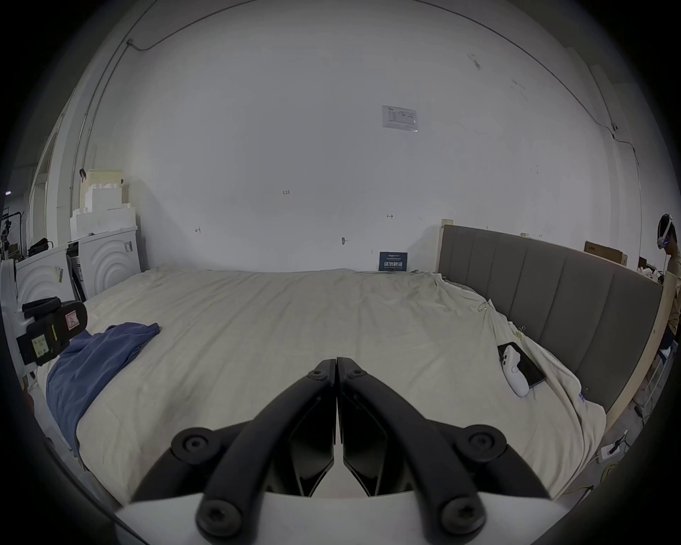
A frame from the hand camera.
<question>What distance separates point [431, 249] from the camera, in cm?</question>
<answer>119.5</answer>
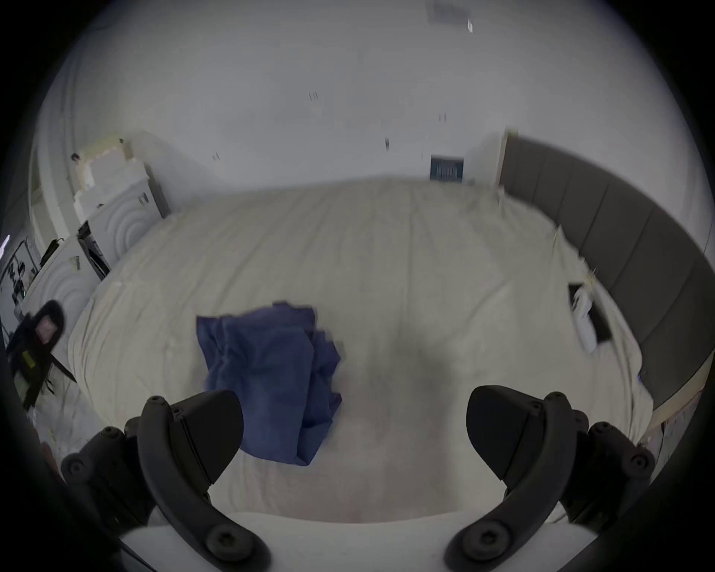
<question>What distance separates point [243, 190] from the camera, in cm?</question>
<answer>107.2</answer>
